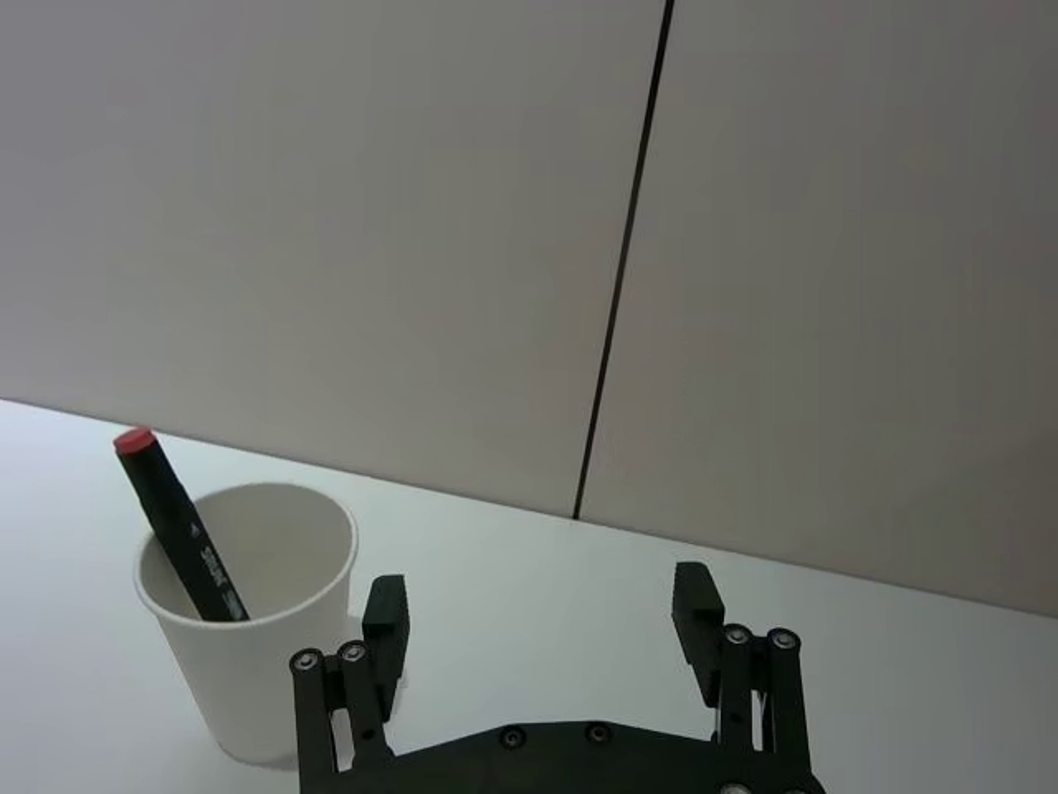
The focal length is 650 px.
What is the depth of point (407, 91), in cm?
35.4
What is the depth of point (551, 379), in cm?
42.8
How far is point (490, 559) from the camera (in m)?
0.44
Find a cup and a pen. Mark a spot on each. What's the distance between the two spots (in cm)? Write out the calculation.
Cup: pixel (271, 662), depth ≈ 26.0 cm
Pen: pixel (172, 521), depth ≈ 27.0 cm
Offset in the image plane ≈ 7.1 cm
Depth offset = 27.0 - 26.0 = 1.0 cm
Total distance = sqrt(offset in the image plane^2 + depth offset^2) = sqrt(7.1^2 + 1.0^2) = 7.2 cm
